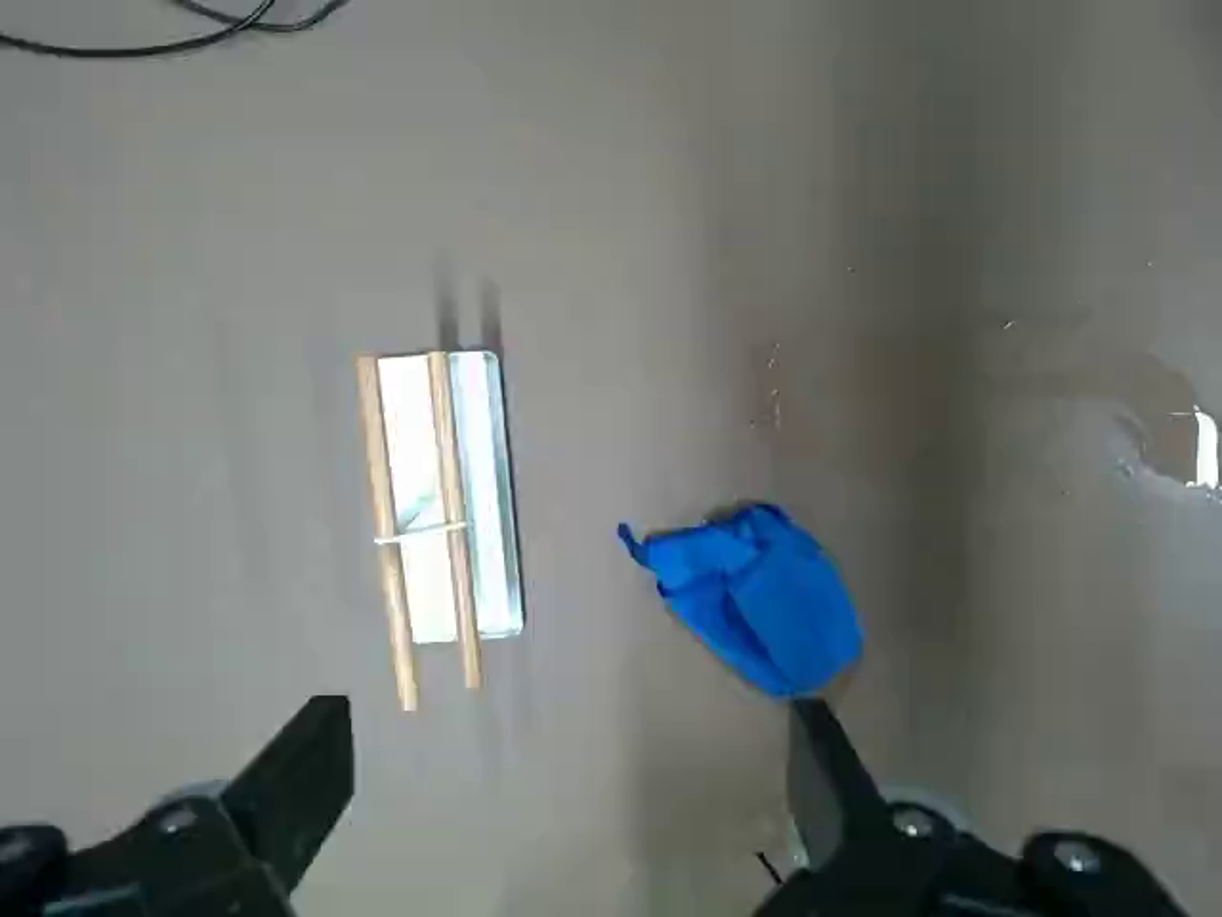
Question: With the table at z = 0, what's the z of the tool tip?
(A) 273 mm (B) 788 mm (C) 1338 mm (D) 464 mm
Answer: (D)

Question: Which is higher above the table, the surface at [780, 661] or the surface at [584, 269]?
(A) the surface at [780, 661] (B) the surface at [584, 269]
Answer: (A)

